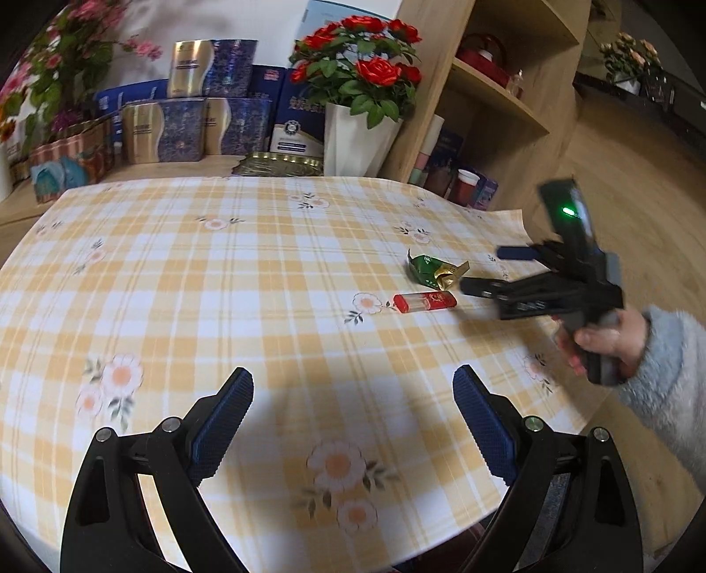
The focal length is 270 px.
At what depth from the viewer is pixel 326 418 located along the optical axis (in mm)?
179

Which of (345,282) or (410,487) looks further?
(345,282)

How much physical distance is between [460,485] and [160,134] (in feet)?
2.690

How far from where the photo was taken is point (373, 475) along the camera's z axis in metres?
0.154

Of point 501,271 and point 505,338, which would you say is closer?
point 505,338

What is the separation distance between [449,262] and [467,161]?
703mm

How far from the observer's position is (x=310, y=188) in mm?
469

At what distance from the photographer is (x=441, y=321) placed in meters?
0.291

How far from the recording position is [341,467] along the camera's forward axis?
15.4 cm

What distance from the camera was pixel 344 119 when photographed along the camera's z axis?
47.2cm

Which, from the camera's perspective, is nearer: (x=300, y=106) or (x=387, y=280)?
(x=387, y=280)

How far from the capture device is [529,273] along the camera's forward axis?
1.609 ft

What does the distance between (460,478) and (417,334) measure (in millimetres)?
147

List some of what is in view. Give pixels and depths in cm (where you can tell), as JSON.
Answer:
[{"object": "checked tablecloth", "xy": [221, 273], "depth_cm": 25.4}, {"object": "grey sleeve", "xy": [662, 366]}]

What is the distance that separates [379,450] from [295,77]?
2.141 feet

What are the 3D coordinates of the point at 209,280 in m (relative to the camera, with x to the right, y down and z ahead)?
(-0.139, -0.012, 0.242)

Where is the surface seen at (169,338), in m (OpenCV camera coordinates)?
(-0.148, 0.037, 0.184)

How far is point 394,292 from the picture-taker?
1.004 feet
